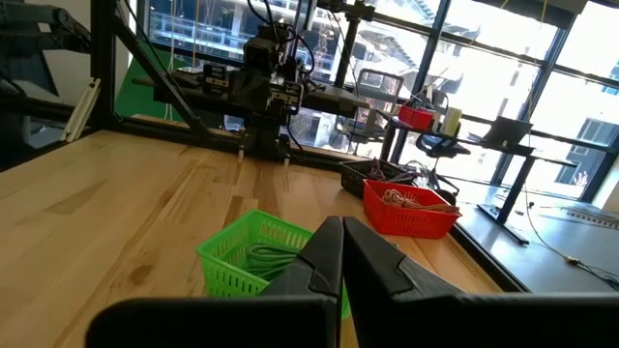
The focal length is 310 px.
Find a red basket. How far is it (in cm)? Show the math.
Position in the image: (402, 221)
Edge pixels: (364, 205), (457, 218)
Apparent size = √((457 − 364)² + (218 − 205)²) = 94 px
Physical size ≈ 15.8 cm
Depth = focal length × physical size ÷ apparent size = 310 × 15.8 ÷ 94 = 52.1 cm
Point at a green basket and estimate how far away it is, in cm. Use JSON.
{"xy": [258, 227], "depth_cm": 38.0}
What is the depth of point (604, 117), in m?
3.876
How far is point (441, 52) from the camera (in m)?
3.530
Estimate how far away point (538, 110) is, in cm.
382.0
